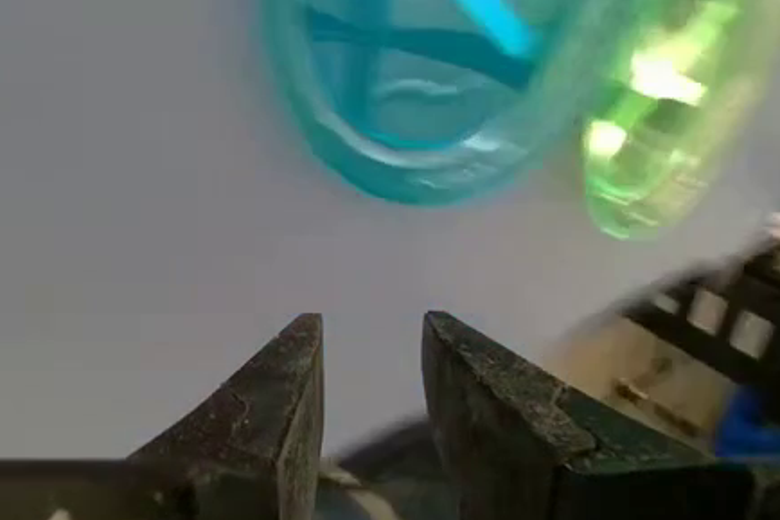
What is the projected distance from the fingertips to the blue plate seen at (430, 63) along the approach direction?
About 10.1 cm.
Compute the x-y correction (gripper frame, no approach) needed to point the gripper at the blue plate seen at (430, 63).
Right by 2.6 cm, then up by 4.5 cm.
